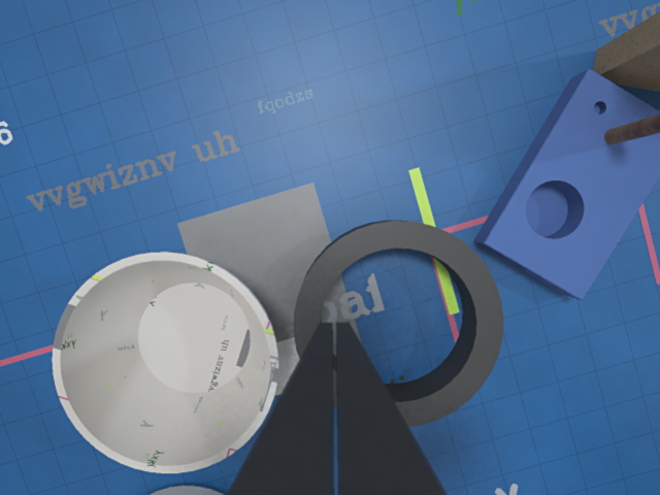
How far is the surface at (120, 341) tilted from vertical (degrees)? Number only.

28

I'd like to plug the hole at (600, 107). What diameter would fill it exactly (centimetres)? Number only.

0.6

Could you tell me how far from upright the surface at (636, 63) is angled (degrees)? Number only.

0

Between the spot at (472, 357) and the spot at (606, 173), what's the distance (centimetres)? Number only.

11.1

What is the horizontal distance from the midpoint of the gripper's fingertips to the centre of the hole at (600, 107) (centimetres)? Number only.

15.8

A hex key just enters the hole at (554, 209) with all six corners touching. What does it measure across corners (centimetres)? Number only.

2.9

